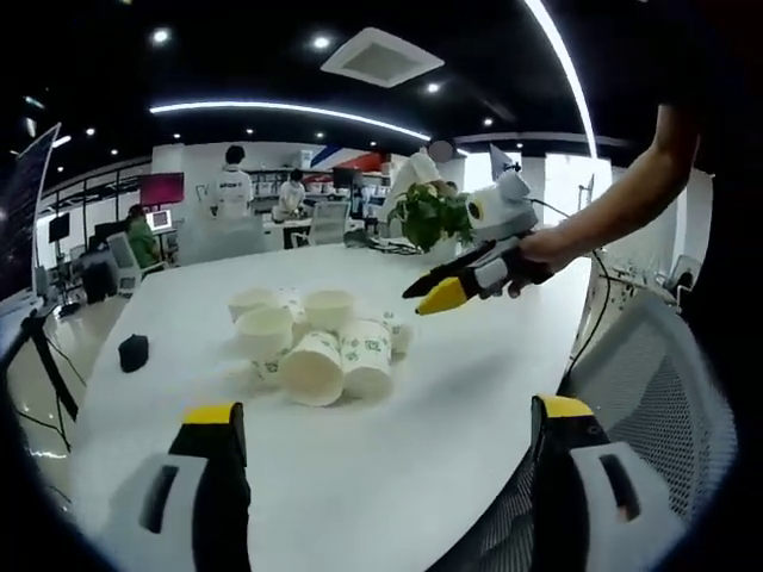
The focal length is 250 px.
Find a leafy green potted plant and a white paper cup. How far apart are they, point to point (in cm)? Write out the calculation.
Leafy green potted plant: pixel (433, 219), depth ≈ 84.1 cm
White paper cup: pixel (327, 306), depth ≈ 32.4 cm
Gap across the image ≈ 34.8 cm
Depth gap = 84.1 - 32.4 = 51.7 cm
Total distance = sqrt(gap across the image^2 + depth gap^2) = sqrt(34.8^2 + 51.7^2) = 62.3 cm
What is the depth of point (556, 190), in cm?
436.0
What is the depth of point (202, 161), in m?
3.31
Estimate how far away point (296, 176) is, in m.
3.77
